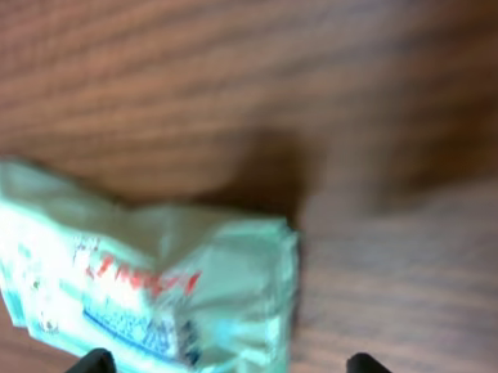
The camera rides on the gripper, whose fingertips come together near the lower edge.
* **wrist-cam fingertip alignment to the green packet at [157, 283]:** 2.1 cm to the left, then 1.2 cm up
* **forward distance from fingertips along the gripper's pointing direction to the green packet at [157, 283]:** 1.8 cm
